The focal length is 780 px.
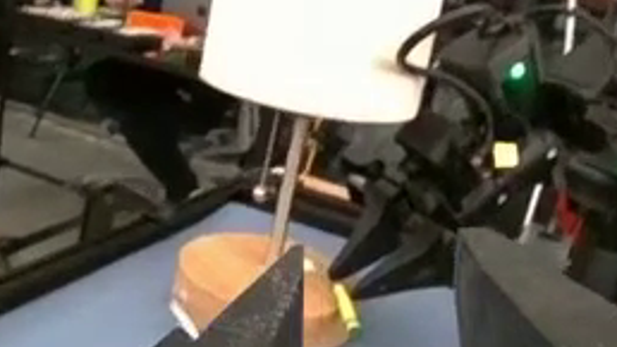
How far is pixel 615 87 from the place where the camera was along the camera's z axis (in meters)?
0.621

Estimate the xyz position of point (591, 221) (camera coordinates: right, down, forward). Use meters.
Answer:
(0.256, 0.043, 0.710)

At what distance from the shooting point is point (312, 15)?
18.13 inches

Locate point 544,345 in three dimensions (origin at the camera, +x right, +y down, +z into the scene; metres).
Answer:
(0.022, 0.016, 0.075)

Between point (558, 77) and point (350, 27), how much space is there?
0.763ft

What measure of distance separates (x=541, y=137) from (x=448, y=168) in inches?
4.17

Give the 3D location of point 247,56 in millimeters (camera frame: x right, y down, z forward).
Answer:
(-38, -73, 481)

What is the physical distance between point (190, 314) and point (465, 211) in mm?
212

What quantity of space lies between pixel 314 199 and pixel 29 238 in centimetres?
196.8

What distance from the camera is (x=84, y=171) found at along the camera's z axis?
3.335 m

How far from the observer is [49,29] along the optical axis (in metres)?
2.259

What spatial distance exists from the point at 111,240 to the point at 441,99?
0.285m

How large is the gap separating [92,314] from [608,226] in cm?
44.8

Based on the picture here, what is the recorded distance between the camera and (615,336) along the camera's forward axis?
74mm

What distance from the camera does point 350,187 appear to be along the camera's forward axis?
64.7 centimetres

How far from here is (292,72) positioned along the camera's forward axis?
471mm

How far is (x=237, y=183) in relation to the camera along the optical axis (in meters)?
0.827

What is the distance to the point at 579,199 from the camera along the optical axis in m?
0.719
